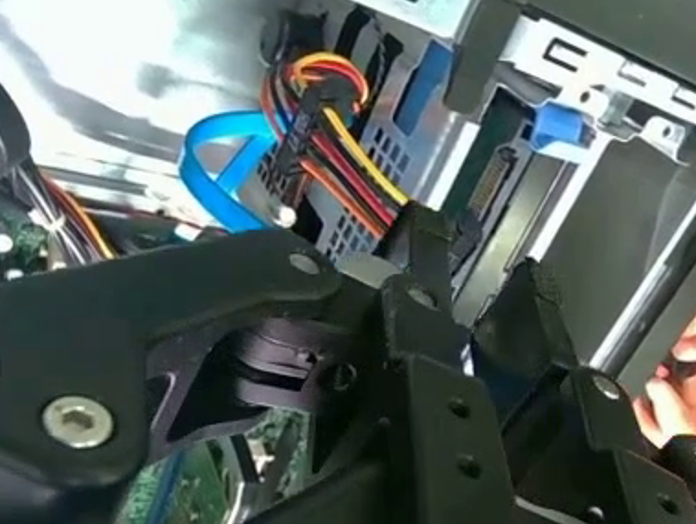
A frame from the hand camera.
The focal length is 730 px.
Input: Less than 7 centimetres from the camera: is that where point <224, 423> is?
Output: No.
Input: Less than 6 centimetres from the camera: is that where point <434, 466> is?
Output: No.
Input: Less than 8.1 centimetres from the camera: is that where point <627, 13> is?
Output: No.
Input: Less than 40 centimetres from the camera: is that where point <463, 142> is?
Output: Yes.
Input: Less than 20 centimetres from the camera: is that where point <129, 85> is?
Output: No.
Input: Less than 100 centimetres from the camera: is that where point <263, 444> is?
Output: Yes.
